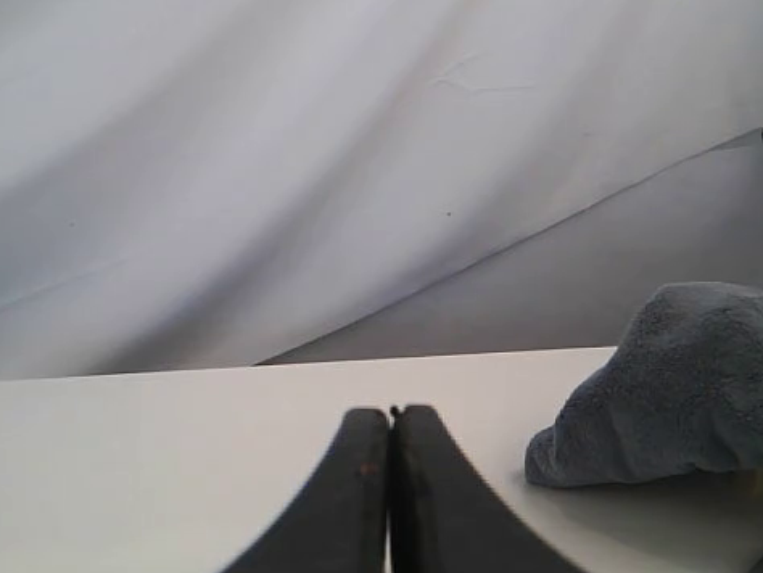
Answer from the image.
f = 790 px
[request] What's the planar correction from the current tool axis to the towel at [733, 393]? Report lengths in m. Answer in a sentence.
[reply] To line the gripper up with the towel at [733, 393] in its own frame, it should move 0.139 meters to the right and 0.082 meters down.
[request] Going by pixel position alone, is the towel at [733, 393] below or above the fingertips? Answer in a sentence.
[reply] The towel at [733, 393] appears above the fingertips in the image.
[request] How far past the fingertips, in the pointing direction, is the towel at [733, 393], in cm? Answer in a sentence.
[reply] The fingertips would come level with the towel at [733, 393] after a forward move of 18.4 centimeters.
